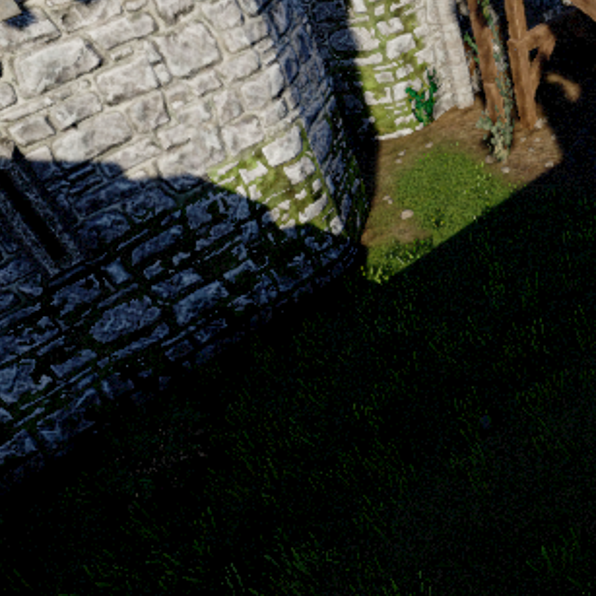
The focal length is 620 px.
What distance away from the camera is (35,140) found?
418 inches

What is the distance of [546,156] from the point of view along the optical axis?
1505 cm

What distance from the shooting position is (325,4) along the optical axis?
1675cm

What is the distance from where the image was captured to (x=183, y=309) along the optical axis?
1305 cm

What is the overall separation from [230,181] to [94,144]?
245 cm

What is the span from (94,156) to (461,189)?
866cm

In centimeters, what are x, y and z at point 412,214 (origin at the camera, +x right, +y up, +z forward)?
(296, 214, 1520)

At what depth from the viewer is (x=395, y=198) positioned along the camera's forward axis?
16.1 meters

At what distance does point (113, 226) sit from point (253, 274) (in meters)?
2.96

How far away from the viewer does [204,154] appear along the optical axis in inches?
466

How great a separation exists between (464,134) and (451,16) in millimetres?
3381

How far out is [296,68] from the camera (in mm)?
12574

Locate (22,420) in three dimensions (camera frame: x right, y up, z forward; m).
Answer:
(-4.74, -2.11, 12.60)

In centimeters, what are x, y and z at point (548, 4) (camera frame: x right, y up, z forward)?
(835, 980, 1878)

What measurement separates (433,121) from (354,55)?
3.25 meters

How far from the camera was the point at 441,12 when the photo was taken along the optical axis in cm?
1673

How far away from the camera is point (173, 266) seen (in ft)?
41.2

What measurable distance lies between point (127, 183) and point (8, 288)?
8.33ft
